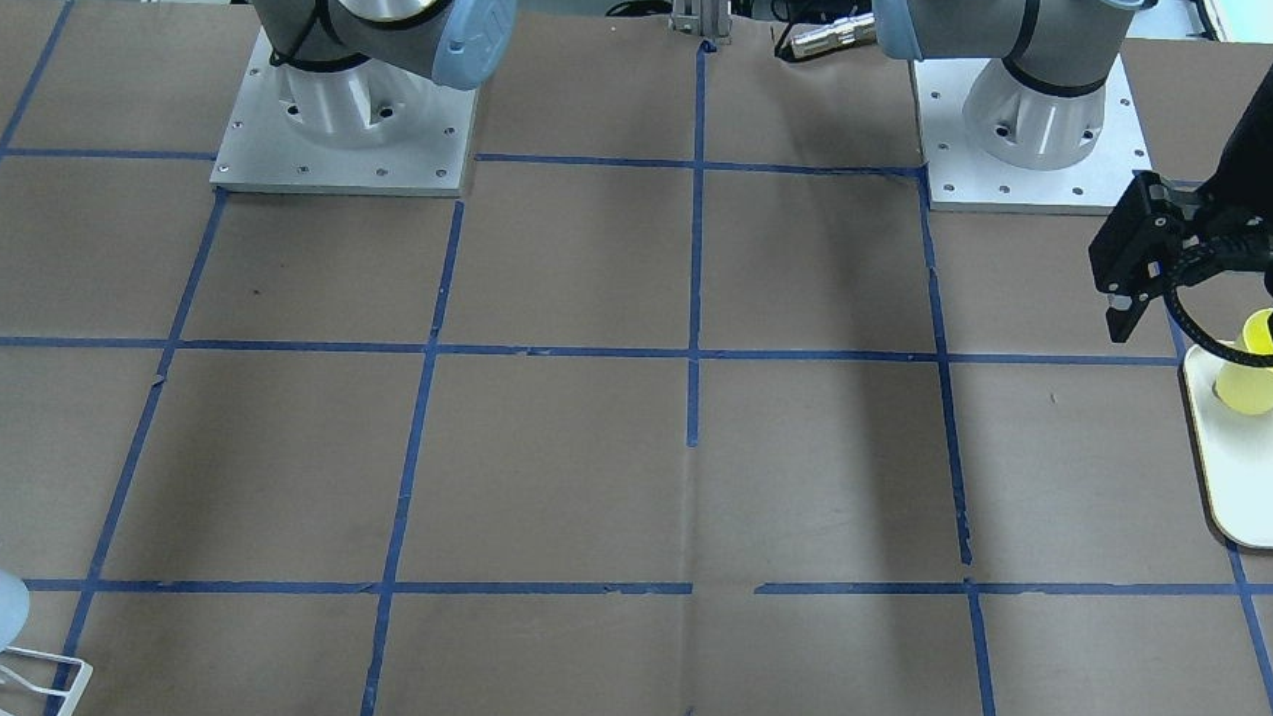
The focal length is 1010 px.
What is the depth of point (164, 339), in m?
0.949
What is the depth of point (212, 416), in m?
0.911
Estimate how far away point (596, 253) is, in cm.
102.9
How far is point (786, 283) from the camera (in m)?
1.025
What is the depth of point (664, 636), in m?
0.830
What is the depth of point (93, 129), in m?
1.082
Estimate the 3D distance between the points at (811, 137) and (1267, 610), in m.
0.659
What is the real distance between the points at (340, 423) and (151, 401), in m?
0.173
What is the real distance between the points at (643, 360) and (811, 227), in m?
0.238
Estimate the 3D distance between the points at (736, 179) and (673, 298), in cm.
17.5
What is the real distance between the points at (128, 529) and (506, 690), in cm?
36.0
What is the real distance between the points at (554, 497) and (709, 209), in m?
0.360
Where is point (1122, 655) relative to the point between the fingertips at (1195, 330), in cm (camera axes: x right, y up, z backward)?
5.8, -24.1, -28.4
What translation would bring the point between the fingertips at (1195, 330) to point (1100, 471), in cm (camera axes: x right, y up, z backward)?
6.8, -9.0, -36.9
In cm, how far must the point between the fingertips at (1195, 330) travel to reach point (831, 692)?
41.0
